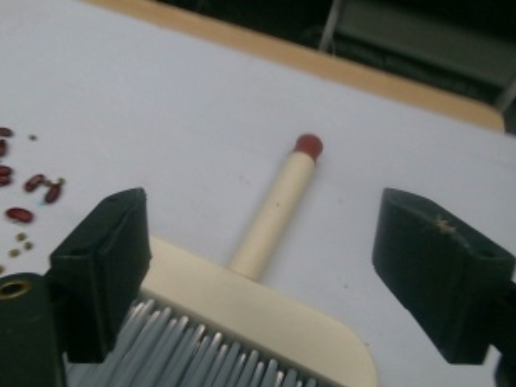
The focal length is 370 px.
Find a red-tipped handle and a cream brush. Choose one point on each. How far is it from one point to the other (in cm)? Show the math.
Red-tipped handle: pixel (279, 202), depth ≈ 25.7 cm
Cream brush: pixel (256, 307), depth ≈ 18.5 cm
Offset in the image plane ≈ 5.6 cm
Depth offset = 25.7 - 18.5 = 7.2 cm
Straight-line distance = √(offset in the image plane² + depth offset²) = √(5.6² + 7.2²) = 9.1 cm
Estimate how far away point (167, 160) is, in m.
0.280
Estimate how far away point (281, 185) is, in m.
0.266
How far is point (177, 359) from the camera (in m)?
0.170
